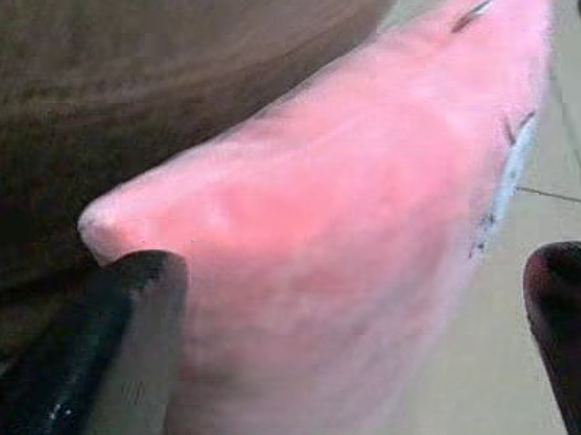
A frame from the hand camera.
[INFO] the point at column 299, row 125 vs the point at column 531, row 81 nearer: the point at column 299, row 125
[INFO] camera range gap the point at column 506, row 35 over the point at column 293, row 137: 6.4 centimetres
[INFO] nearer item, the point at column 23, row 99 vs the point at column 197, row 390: the point at column 23, row 99
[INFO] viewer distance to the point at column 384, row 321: 23.6 centimetres
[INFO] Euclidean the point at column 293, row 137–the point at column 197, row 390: 10.9 centimetres
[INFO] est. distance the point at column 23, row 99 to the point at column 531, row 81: 21.4 centimetres
